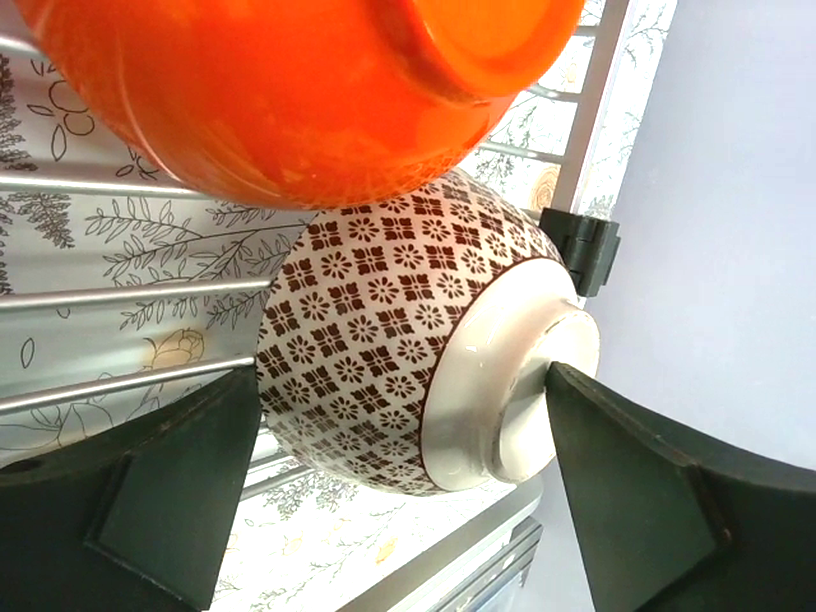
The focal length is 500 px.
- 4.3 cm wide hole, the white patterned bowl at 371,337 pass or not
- Nope.
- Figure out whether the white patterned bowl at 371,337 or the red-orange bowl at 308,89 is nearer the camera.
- The red-orange bowl.
